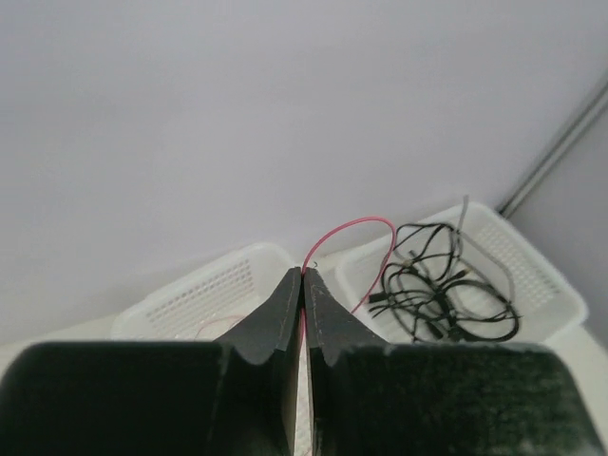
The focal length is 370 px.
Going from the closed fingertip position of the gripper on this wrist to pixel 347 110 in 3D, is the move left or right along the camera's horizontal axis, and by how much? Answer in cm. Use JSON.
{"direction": "right", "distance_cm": 5.0}

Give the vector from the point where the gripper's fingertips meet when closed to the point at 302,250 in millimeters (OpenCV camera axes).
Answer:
(-5, 11, 499)

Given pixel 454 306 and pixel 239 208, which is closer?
pixel 239 208

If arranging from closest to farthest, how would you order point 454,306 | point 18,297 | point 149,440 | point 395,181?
point 149,440 → point 18,297 → point 395,181 → point 454,306

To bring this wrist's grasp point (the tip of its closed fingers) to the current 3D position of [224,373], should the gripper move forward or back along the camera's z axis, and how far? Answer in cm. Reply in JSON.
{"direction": "back", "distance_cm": 11.7}

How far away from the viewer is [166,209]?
17.72 inches

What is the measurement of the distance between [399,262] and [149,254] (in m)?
0.42

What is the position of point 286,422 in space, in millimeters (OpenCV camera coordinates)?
(-3, 31, 61)

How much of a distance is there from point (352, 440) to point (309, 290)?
86 millimetres

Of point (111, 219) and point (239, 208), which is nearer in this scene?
point (111, 219)

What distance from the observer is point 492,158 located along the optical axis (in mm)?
661

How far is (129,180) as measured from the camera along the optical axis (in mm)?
396

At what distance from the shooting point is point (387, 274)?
2.178ft

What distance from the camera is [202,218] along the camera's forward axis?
0.49 m

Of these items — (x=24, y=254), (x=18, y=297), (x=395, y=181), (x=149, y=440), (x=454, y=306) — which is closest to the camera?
(x=149, y=440)

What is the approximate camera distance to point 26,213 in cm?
37.8

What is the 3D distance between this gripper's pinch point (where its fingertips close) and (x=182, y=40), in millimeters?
258

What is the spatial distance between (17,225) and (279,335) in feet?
1.40

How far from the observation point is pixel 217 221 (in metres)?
0.51

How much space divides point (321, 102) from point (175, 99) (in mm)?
156

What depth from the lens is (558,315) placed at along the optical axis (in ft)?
2.00

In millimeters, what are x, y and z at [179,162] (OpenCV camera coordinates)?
(-138, -77, 403)

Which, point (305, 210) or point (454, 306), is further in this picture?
point (454, 306)

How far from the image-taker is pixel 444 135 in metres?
0.55

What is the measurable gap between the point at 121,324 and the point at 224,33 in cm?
36.4

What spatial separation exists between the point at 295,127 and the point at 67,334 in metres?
0.46

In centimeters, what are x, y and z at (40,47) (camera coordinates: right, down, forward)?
(-19.7, -13.8, 27.3)
